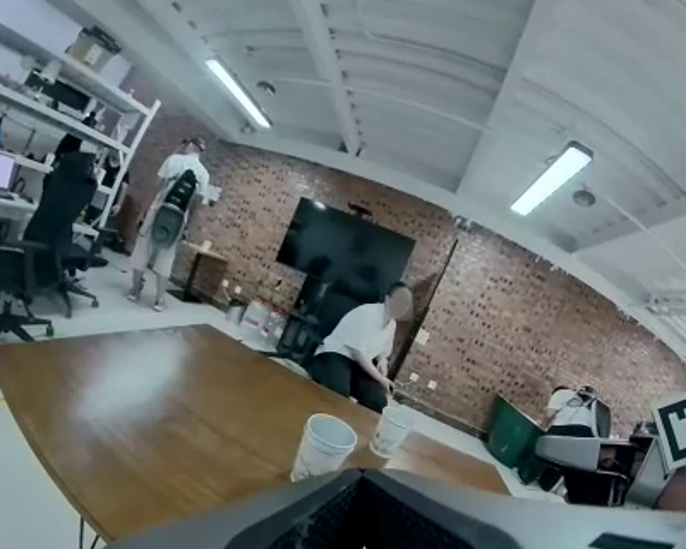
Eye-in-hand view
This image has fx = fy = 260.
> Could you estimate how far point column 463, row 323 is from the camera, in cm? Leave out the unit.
287.7
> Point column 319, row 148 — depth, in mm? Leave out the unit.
3612
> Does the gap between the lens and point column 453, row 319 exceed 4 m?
No
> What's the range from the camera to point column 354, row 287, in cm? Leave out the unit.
240.2
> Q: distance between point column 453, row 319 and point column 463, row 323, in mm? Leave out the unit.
136
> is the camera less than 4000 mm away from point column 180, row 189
Yes
